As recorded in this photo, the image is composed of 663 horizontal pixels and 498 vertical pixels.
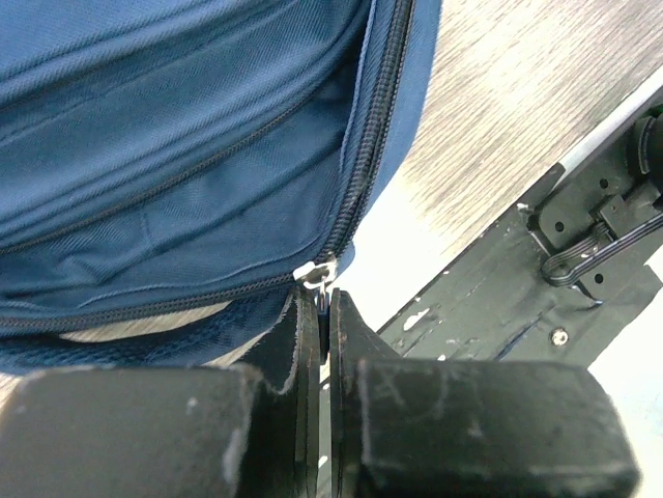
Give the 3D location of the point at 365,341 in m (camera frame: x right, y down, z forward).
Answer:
(0.008, 0.021, 0.095)

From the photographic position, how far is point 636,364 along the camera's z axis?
24.9 cm

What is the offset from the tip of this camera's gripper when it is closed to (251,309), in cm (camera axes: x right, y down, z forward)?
(-2.9, 0.5, 1.2)

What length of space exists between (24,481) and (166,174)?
0.132 meters

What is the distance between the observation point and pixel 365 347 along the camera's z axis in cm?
9.1

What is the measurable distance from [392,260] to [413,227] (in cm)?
2.2

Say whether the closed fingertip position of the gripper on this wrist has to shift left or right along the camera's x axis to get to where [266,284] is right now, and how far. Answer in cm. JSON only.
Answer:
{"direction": "left", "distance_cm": 2.1}

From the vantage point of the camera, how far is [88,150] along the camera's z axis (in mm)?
140

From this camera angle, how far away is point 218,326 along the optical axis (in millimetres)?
162

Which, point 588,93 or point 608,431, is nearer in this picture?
point 608,431

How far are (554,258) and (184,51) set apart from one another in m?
0.213

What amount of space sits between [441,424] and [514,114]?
0.820 ft

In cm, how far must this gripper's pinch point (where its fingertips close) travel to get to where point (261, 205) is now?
4.4

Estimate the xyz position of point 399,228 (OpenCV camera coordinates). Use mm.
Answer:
(37, -12, 226)

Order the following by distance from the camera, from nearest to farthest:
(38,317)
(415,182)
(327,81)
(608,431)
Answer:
(608,431) → (38,317) → (327,81) → (415,182)

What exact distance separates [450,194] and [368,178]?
0.111 m

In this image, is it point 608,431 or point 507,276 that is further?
point 507,276

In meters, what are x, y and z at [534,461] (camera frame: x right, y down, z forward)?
(0.015, 0.016, 0.030)

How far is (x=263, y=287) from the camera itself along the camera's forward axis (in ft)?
0.497

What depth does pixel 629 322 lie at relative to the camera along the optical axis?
247 millimetres

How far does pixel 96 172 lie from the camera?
141 millimetres

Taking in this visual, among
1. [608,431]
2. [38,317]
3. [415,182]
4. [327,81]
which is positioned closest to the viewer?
[608,431]

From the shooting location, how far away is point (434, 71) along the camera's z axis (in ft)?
0.761

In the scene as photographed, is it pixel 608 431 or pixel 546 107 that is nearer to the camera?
pixel 608 431

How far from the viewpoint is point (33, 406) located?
0.105ft

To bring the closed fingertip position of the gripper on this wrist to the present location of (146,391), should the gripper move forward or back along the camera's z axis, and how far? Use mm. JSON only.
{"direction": "back", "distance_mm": 116}

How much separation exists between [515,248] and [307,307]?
165 millimetres
